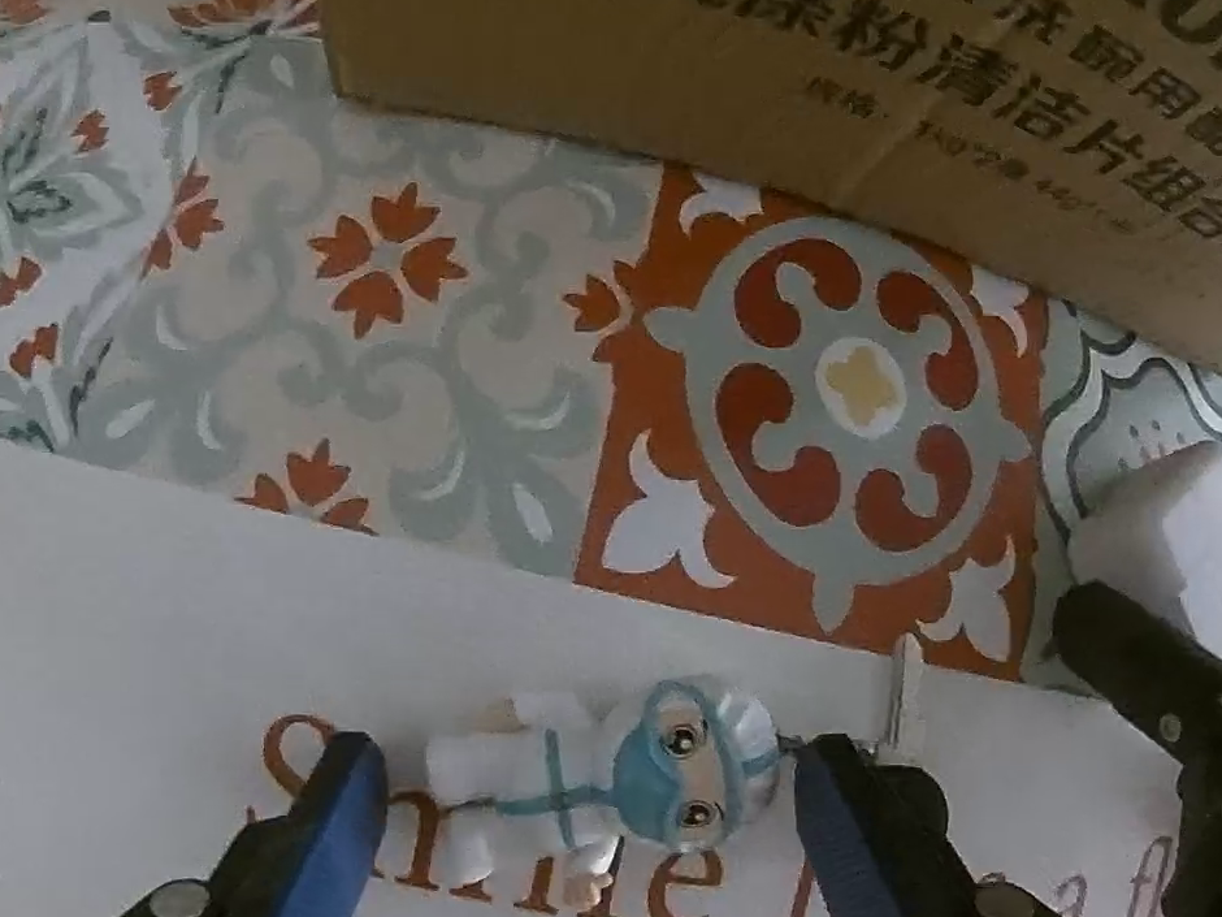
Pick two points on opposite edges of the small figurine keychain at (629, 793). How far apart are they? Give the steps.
True span ≈ 5.0 cm
Edges: (448, 813), (781, 778)
Span in the image = √((781 − 448)² + (813 − 778)²) = 335 px
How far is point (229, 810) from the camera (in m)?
0.12
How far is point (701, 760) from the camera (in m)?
0.11
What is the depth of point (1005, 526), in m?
0.15
